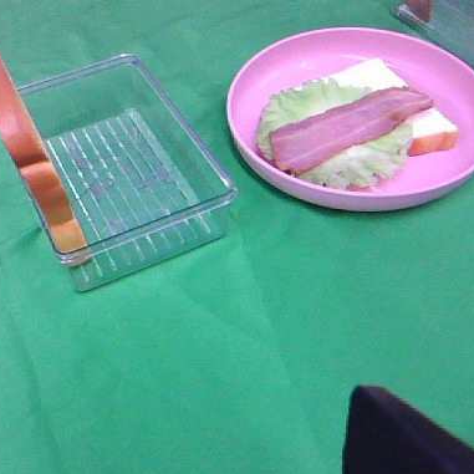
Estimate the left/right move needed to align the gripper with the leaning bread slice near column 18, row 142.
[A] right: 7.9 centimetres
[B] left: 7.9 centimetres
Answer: B
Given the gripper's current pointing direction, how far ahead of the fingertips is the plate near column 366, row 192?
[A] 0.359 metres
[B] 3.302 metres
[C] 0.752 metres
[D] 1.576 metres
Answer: A
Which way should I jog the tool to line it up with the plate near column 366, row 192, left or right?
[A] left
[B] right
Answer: B
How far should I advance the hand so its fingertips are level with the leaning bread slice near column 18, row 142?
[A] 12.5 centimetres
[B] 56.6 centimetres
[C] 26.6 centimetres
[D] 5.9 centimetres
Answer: C
